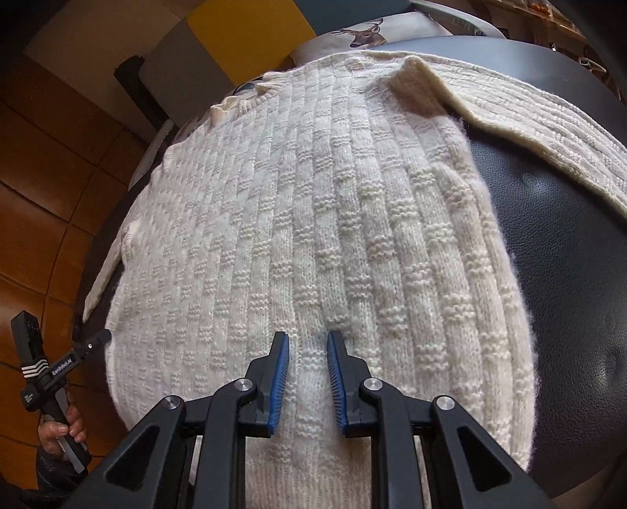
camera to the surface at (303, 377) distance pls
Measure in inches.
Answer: Roughly 5 in from the viewpoint.
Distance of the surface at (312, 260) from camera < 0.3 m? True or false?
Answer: True.
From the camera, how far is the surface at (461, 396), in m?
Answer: The depth is 0.08 m.
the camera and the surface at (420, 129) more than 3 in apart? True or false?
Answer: True.
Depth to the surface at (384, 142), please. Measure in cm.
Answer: The surface at (384, 142) sits about 14 cm away.
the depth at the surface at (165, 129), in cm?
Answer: The camera is 83 cm from the surface at (165, 129).
